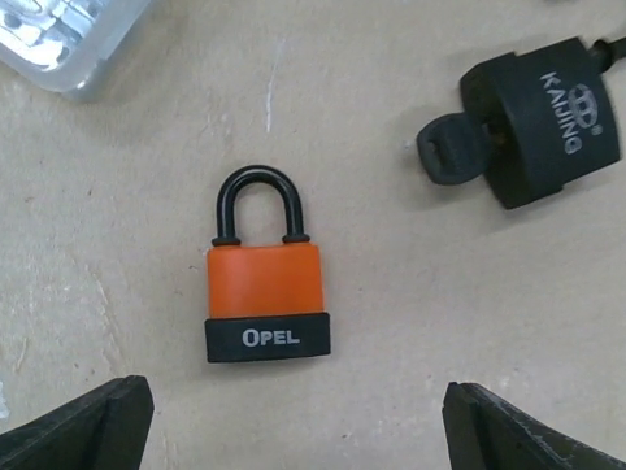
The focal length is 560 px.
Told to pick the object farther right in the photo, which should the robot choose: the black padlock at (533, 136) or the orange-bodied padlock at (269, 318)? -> the black padlock
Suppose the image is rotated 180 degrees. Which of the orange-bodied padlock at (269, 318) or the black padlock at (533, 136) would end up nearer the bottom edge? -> the black padlock
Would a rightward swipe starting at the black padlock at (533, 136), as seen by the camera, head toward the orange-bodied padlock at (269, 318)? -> no
